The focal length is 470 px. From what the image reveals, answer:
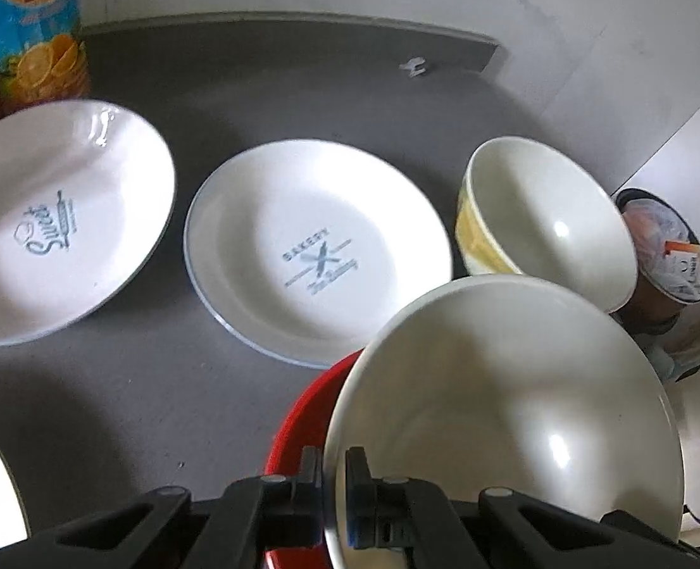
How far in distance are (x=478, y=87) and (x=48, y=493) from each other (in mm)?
573

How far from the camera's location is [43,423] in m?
0.224

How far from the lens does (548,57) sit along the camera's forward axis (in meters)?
0.550

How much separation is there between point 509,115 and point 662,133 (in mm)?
481

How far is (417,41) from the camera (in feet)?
1.583

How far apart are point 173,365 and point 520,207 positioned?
28.8cm

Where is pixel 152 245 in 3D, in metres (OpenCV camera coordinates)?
(-0.113, -0.025, 0.257)

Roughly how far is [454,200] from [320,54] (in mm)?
218

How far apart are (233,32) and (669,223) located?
715 mm

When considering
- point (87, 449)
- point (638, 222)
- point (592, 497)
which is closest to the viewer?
point (592, 497)

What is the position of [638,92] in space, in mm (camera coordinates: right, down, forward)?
(474, -334, 631)

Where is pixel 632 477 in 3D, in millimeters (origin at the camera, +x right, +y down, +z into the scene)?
(122, 78, 163)

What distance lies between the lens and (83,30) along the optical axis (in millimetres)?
328

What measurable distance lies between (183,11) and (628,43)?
1.888 ft

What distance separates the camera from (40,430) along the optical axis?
0.728 feet

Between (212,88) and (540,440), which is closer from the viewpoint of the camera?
(540,440)

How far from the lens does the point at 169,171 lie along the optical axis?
281mm

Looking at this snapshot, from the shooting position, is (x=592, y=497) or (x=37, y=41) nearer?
(x=592, y=497)

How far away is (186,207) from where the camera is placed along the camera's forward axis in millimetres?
322

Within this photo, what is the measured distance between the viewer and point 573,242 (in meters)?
0.356

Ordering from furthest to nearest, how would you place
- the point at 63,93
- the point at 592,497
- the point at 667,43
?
the point at 667,43
the point at 63,93
the point at 592,497

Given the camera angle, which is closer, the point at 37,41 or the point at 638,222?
the point at 37,41

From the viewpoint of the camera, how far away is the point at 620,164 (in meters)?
0.821
